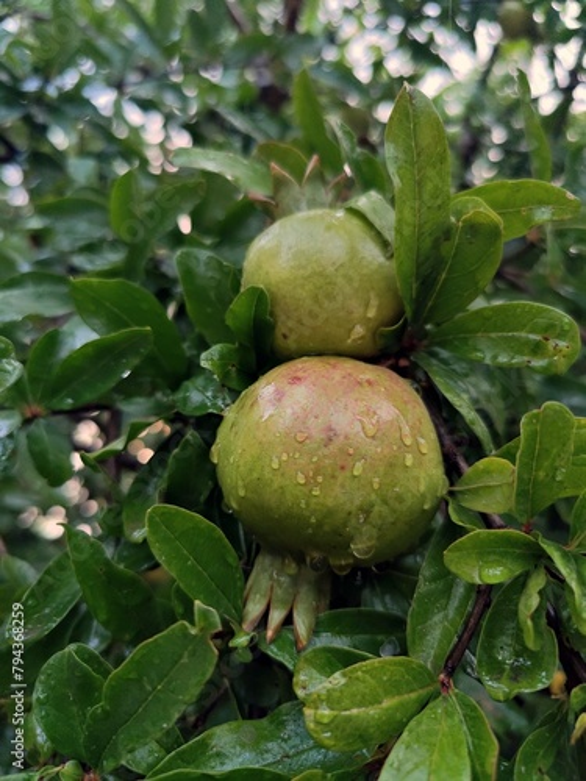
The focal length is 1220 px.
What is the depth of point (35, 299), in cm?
40.5
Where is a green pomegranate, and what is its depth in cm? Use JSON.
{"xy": [328, 472], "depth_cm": 29.8}
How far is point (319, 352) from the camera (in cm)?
33.4
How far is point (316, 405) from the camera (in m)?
0.30
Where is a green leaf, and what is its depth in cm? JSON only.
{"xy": [419, 194], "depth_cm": 31.8}
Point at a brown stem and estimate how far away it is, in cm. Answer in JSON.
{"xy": [464, 636], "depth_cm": 29.7}
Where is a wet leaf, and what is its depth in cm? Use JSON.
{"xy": [368, 702], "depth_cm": 27.4}
